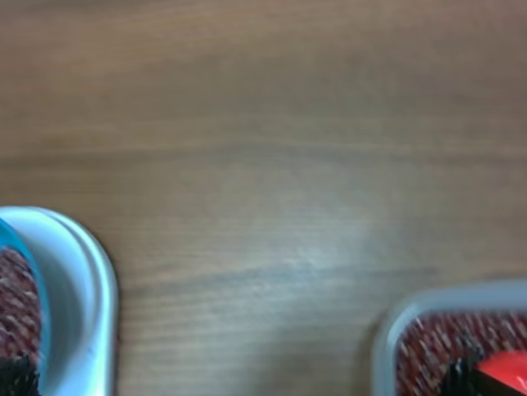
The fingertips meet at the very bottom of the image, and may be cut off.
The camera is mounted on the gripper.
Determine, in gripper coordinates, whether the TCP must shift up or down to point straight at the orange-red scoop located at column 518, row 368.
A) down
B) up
A
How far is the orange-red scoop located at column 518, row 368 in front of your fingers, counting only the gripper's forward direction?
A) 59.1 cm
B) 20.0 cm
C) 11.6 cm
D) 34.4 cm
C
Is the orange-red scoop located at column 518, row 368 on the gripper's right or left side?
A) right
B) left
A
